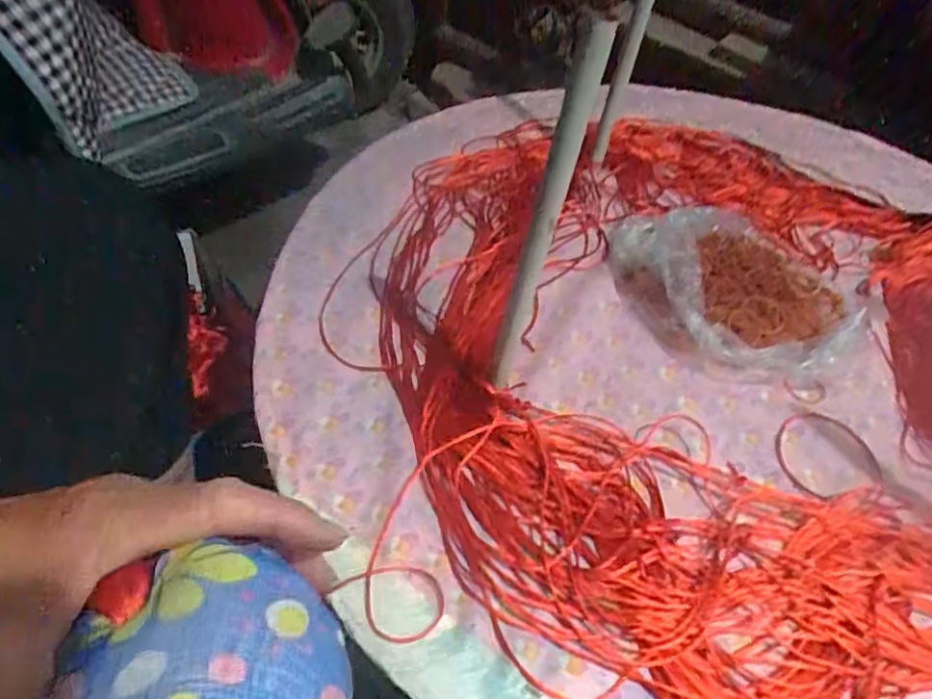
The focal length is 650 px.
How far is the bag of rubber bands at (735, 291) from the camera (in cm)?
56.9
